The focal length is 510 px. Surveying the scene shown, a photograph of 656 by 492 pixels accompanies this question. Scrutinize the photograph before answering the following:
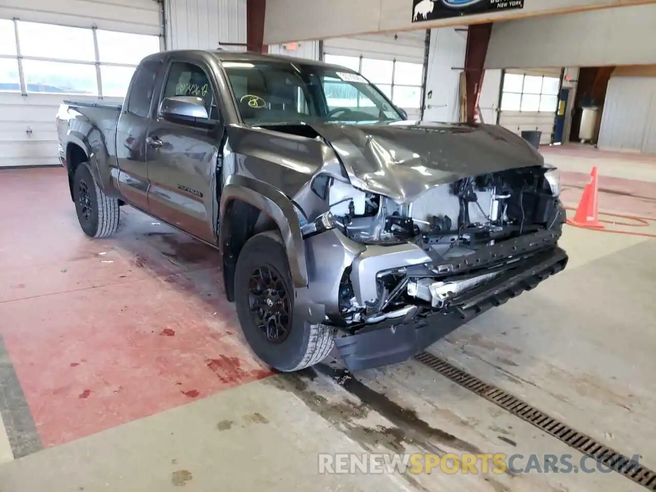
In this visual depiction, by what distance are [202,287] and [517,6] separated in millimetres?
5909

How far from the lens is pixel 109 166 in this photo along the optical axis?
4500 mm

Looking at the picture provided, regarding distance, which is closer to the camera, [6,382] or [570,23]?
[6,382]

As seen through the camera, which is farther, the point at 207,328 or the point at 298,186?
the point at 207,328

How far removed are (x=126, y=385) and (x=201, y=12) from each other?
36.2ft

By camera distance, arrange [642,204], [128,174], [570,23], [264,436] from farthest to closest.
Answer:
[570,23]
[642,204]
[128,174]
[264,436]

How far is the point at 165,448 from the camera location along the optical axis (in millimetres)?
2215

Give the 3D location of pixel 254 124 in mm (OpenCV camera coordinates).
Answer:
(-446, -744, 3104)

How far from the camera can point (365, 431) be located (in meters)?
2.38

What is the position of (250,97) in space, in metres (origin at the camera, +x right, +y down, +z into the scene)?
(-0.50, -0.96, 3.29)

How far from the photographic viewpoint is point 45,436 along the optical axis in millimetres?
2266

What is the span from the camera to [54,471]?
6.75 feet

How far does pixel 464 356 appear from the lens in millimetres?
3150

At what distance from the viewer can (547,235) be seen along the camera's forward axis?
3057mm

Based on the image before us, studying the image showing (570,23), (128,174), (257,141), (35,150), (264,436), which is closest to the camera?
(264,436)

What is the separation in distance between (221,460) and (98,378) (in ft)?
3.27

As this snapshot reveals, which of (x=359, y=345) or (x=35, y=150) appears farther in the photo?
(x=35, y=150)

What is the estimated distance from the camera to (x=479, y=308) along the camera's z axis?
264 cm

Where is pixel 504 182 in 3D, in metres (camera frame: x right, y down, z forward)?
(1.07, -0.39, 3.09)

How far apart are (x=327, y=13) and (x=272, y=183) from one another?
868cm

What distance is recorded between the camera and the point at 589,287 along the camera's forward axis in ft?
14.4

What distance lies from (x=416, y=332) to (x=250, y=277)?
0.95 metres

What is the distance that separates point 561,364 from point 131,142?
11.5 ft
